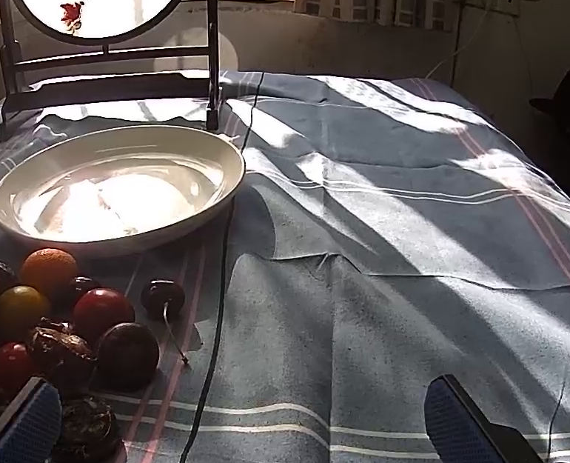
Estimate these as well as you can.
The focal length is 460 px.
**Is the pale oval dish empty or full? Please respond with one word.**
Empty

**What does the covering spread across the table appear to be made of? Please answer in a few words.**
Woven fabric

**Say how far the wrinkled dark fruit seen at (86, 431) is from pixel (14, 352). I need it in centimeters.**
7.1

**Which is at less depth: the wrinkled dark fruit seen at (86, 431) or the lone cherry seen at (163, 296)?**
wrinkled dark fruit

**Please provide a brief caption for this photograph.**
Assorted fruit beside a dish in sunlight

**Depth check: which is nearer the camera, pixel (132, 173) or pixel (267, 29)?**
pixel (132, 173)

